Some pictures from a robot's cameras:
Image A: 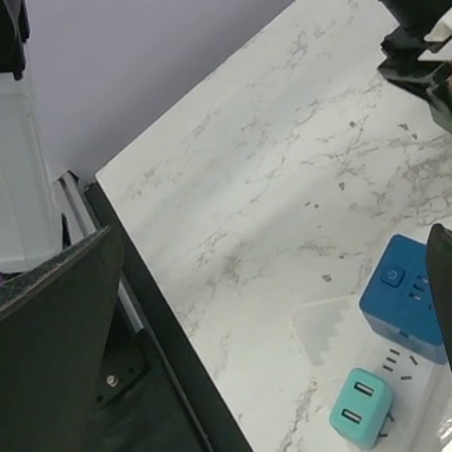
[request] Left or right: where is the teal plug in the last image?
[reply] right
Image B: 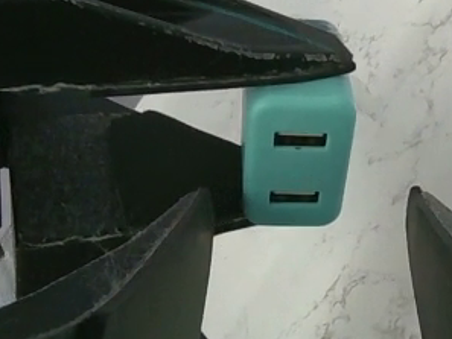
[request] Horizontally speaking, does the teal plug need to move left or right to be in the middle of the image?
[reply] left
